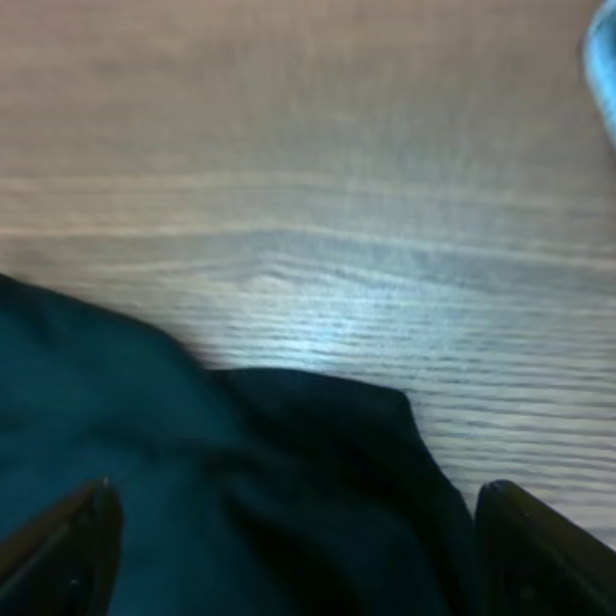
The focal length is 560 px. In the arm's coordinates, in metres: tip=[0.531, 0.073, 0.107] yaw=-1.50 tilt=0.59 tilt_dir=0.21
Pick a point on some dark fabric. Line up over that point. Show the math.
Dark fabric: at (295, 512)
Where the gripper would land: (326, 444)
Gap right in the picture ≈ -0.012 m
Gap up in the picture ≈ -0.024 m
Picture right, in the arm's axes = (cos(yaw), sin(yaw)) = (cos(-1.50), sin(-1.50)) = (0.071, -0.997)
Picture up, in the arm's axes = (-sin(yaw), cos(yaw)) = (0.997, 0.071)
Move = gap right × picture right + gap up × picture up = -0.012 × (0.071, -0.997) + (-0.024) × (0.997, 0.071) = (-0.025, 0.010) m
New position = tip + move = (0.531, 0.073) + (-0.025, 0.010) = (0.506, 0.083) m
Distance to move = √((-0.025)² + 0.010²) = 0.027 m
Lined up already (within 0.02 m)? 0.027 ≥ 0.02, so no
